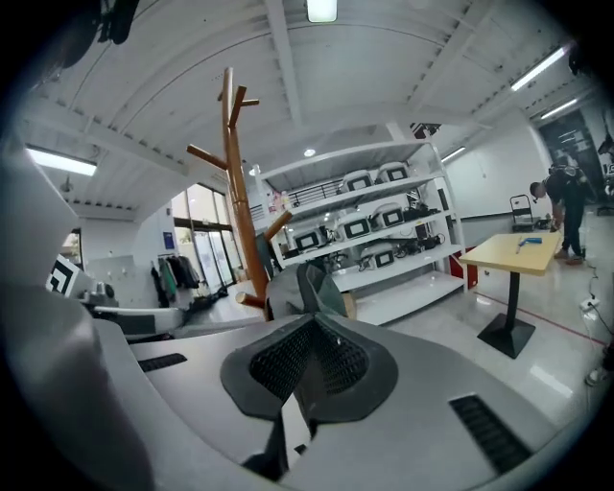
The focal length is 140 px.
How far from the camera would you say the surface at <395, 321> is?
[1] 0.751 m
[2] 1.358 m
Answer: [2]
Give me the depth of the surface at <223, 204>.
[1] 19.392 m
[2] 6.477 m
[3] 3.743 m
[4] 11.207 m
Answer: [2]
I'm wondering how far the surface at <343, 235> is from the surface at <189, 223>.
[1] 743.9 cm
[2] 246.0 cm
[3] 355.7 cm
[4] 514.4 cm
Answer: [4]
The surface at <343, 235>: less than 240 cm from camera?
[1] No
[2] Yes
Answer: [2]
